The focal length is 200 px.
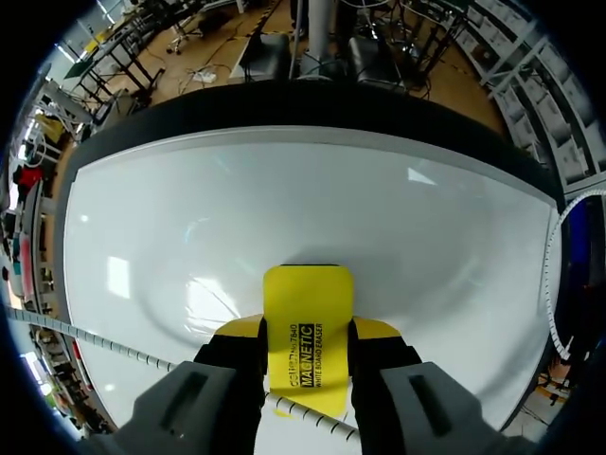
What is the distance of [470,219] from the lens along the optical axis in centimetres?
13.2

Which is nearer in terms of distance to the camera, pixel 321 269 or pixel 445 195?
pixel 321 269

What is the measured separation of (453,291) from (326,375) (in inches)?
4.71

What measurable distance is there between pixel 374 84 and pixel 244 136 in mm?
832

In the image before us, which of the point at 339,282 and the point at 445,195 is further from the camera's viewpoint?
the point at 445,195

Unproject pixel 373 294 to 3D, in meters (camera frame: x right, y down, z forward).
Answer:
(0.045, 0.043, 0.128)

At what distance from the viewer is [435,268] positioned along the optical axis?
129mm

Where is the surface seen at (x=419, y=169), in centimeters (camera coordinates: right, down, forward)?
(9.0, -5.0, 13.7)

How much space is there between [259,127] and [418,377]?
0.179 metres

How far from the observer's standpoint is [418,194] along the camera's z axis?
13.5 centimetres

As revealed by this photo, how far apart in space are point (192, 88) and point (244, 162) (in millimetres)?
1573

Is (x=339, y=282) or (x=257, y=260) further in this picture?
(x=257, y=260)

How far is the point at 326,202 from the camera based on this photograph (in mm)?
134

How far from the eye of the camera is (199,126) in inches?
5.65

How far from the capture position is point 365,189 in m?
0.135

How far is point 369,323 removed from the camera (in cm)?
9.0

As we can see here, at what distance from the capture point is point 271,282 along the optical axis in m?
0.098

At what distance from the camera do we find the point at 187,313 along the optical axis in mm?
127

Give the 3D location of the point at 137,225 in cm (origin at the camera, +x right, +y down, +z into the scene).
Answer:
(-15.7, -0.6, 13.4)

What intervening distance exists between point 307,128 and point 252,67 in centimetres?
85.6
